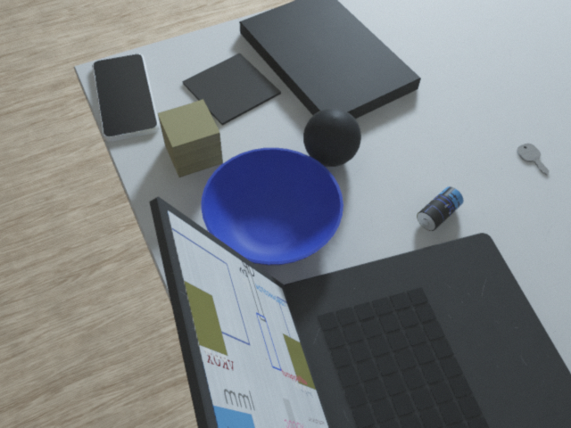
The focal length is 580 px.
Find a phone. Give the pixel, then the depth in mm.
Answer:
[124,97], 731 mm

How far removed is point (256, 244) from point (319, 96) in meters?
0.218

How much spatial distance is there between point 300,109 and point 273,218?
0.173m

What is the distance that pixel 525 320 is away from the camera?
57.1cm

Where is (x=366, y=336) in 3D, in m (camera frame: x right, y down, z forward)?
(0.077, 0.118, 0.558)

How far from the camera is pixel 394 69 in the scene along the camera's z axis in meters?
0.752

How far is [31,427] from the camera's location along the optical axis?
3.801 ft

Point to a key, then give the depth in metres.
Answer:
(532, 156), 0.699 metres

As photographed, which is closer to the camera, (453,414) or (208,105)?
(453,414)

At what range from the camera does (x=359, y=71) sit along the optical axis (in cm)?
74.8

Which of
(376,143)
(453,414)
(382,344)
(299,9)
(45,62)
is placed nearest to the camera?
(453,414)

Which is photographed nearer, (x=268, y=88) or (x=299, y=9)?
(x=268, y=88)

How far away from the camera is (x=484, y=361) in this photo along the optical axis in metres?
0.547

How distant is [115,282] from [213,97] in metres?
0.739

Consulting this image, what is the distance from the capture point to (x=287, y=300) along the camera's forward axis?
0.575 m

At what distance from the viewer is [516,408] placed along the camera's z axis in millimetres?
523

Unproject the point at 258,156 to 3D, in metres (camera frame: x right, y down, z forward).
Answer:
(-0.030, -0.064, 0.650)

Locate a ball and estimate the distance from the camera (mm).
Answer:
[332,137], 636 mm

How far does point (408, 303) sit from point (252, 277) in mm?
169

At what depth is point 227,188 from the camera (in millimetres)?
642

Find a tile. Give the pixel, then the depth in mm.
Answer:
(231,88), 750 mm
